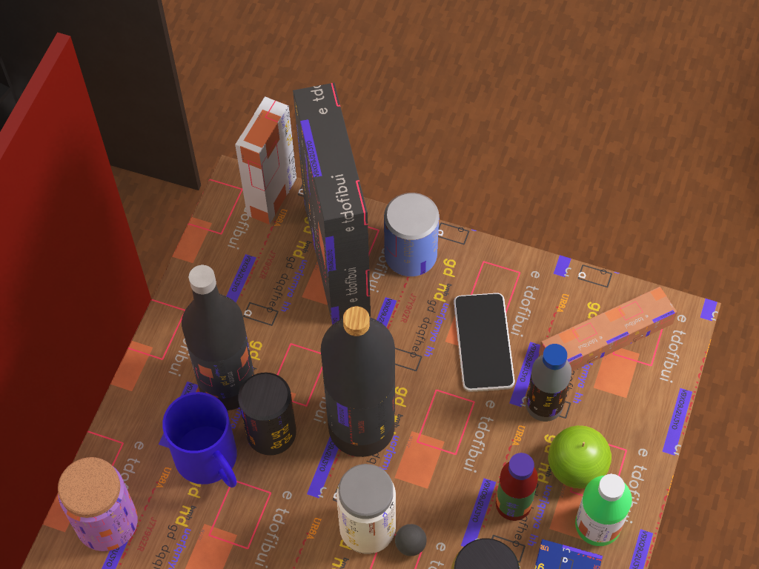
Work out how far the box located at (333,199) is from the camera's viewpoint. 1.80 m
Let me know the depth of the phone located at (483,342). 2.00 m
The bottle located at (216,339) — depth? 1.79 m
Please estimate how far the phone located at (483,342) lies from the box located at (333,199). 0.34 m
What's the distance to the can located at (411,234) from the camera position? 1.96 m
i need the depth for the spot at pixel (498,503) 1.87 m
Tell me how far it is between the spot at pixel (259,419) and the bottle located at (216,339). 0.12 m
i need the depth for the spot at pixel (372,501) 1.75 m
